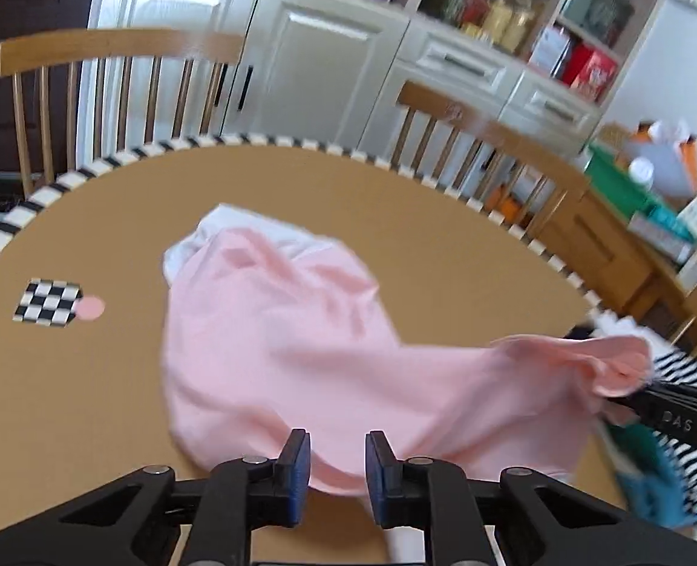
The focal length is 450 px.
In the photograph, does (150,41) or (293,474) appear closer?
(293,474)

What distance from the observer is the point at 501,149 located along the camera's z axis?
995 mm

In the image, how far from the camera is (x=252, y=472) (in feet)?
0.313

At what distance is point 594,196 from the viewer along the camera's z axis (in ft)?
3.668

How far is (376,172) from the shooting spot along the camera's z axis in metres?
0.769

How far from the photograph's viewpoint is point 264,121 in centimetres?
132.1

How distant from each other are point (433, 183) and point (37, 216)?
66.3 centimetres

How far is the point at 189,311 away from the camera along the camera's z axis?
36.7 centimetres

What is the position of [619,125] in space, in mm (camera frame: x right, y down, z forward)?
(1051, -644, 1465)

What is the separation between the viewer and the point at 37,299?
330mm

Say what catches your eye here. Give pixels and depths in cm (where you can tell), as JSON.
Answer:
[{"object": "round table", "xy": [51, 389], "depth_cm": 27.6}, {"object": "checkered marker", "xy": [48, 302], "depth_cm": 33.2}, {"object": "pink shirt", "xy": [275, 347]}]

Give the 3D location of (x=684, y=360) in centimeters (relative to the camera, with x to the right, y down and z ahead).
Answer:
(52.3, 10.3, 55.2)

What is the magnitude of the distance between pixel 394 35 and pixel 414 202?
79.3 centimetres

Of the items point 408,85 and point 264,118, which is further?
point 264,118

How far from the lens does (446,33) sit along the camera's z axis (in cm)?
124.4

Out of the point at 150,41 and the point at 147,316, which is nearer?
the point at 147,316

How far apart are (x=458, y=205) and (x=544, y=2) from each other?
1.130 meters

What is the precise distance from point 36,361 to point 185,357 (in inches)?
4.88
